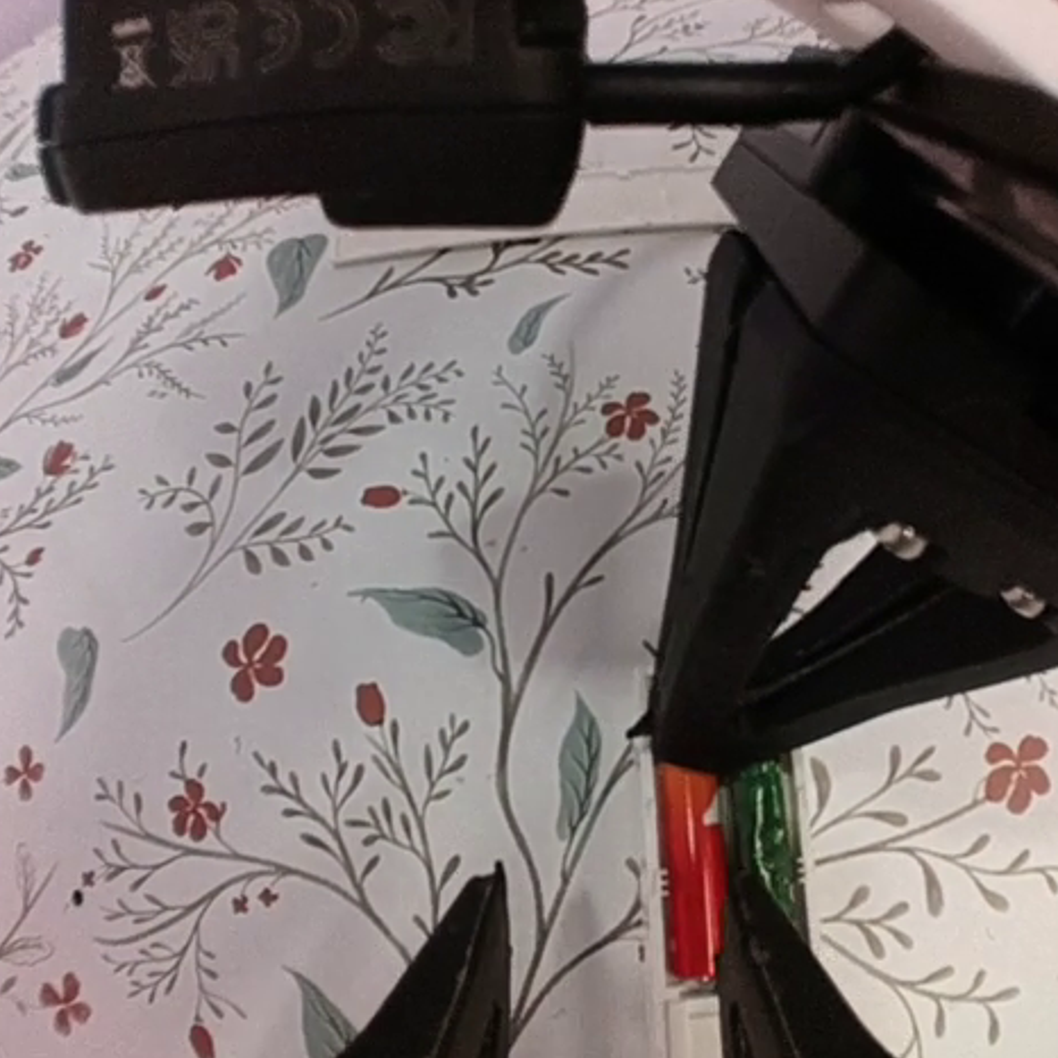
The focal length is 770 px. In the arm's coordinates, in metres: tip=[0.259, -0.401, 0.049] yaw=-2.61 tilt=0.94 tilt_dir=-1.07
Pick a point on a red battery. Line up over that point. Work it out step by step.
Red battery: at (693, 838)
Where the gripper would land: (606, 904)
Offset right in the image: about 0.014 m
Offset up in the image: about 0.012 m
Image right, in the arm's axes = (cos(yaw), sin(yaw)) = (cos(-2.61), sin(-2.61)) = (-0.862, -0.507)
Image up, in the arm's axes = (-sin(yaw), cos(yaw)) = (0.507, -0.862)
Move = offset right * image right + offset up * image up = 0.014 * (-0.862, -0.507) + 0.012 * (0.507, -0.862) = (-0.006, -0.017) m
Target = tip + move = (0.259, -0.401) + (-0.006, -0.017) = (0.253, -0.418) m
Length of the move = sqrt((-0.006)^2 + (-0.017)^2) = 0.018 m
Already lined up (within 0.02 m)? 0.018 < 0.02, so yes
